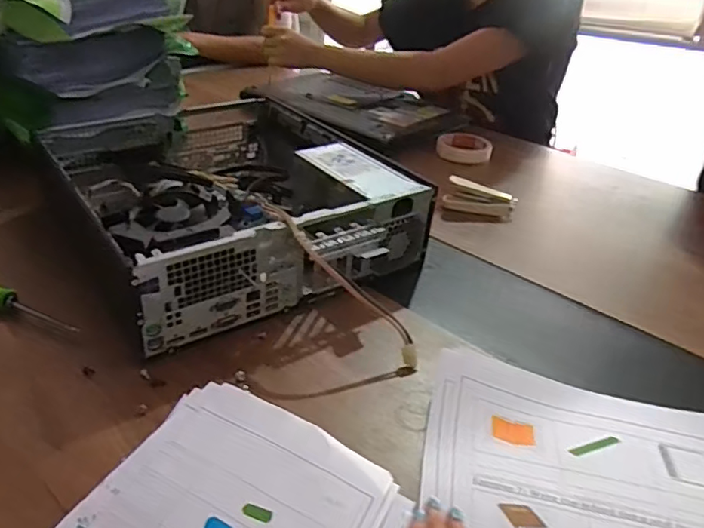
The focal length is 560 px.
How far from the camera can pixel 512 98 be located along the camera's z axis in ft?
3.71

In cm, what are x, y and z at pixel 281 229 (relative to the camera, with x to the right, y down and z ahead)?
(-6.4, -3.1, 51.0)

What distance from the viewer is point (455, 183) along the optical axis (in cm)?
77.2

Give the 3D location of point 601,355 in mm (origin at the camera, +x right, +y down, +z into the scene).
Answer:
(286, 106, 673)

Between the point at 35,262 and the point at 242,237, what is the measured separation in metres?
0.36

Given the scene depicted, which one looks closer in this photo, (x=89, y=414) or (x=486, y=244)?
(x=89, y=414)

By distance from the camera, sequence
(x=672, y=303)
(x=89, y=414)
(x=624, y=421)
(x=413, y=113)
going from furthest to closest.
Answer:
(x=413, y=113) > (x=672, y=303) > (x=624, y=421) > (x=89, y=414)

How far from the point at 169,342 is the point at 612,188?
2.345 ft

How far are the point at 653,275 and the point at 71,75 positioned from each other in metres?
0.81

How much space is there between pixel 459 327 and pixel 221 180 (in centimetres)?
36.2

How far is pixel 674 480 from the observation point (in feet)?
1.39

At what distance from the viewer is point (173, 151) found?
0.79 metres

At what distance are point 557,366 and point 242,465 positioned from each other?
441 millimetres

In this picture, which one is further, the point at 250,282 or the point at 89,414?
the point at 250,282

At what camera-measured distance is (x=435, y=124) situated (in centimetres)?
98.1

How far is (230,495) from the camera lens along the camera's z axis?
355 mm

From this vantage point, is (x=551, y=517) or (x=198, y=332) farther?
(x=198, y=332)

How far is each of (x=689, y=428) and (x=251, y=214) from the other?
1.607 feet

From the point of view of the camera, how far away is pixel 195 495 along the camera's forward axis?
354 mm

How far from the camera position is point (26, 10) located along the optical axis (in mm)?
693

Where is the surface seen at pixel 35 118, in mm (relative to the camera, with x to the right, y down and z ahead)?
(-462, -213, 789)

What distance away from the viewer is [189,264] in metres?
0.46

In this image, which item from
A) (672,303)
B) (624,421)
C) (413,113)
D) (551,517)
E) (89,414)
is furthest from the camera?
(413,113)
